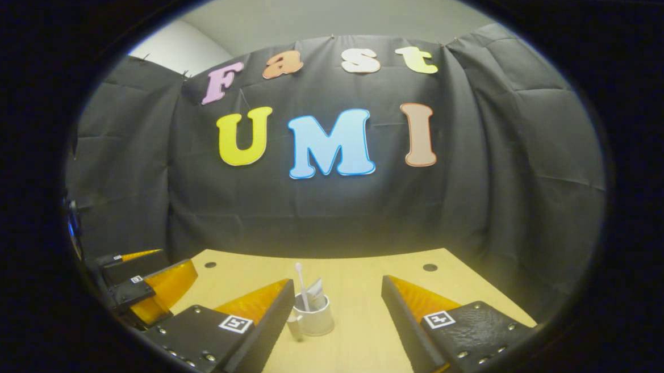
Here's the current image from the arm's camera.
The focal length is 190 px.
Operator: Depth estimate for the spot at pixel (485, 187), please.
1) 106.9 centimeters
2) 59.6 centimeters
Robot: 2
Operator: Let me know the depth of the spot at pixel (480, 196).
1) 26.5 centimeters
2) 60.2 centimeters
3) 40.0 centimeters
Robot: 2
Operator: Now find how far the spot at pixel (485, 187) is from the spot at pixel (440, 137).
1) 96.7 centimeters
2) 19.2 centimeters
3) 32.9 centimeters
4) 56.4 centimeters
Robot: 3
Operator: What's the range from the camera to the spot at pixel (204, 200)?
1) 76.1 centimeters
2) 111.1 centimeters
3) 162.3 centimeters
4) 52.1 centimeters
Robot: 1
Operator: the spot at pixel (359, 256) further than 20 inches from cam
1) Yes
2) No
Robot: 1
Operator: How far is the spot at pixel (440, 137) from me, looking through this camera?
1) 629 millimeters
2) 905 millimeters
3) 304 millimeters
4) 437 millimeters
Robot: 1
